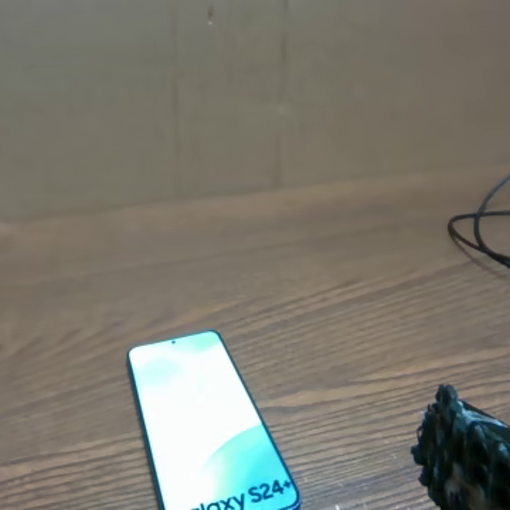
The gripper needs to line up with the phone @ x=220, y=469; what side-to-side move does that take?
Right by 0.4 cm.

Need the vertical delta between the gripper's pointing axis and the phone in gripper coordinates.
Down by 15.6 cm.

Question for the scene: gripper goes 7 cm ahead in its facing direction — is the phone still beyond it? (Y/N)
Y.

